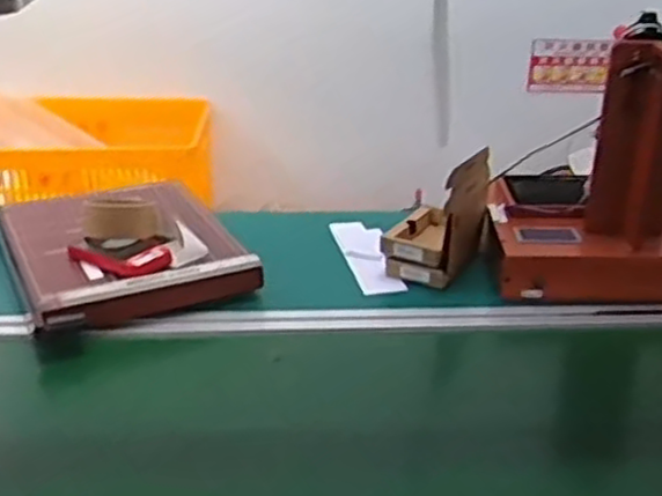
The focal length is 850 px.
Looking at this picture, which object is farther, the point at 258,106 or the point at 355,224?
the point at 258,106

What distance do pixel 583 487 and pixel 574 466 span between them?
29mm

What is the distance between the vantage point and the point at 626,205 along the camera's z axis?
1.008 meters

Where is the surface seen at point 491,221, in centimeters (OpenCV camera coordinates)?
(20.4, -3.4, 107.5)

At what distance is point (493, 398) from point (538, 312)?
0.368 feet

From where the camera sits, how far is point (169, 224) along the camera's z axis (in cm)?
102.4

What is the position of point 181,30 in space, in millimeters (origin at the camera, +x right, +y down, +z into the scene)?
(-421, -612, 2415)

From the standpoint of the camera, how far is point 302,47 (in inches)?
90.21

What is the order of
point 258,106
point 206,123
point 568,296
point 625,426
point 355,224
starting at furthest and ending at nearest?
point 258,106 > point 206,123 > point 355,224 > point 568,296 > point 625,426

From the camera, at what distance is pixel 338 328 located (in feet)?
3.157

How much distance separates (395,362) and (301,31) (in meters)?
1.456

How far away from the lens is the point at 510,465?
0.978 metres

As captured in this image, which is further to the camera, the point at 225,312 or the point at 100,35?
the point at 100,35

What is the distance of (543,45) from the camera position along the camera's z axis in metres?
2.234

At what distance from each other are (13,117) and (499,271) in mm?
1761

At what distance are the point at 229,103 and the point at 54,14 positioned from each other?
546 mm

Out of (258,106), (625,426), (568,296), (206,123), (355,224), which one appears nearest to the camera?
(625,426)

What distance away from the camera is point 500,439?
970 millimetres

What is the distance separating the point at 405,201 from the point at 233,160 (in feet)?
1.879

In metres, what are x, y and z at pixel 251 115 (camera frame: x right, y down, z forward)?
(-0.234, -0.393, 2.526)

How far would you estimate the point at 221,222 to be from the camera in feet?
3.706

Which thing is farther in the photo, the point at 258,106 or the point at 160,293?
the point at 258,106

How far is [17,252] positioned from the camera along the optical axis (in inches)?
40.11
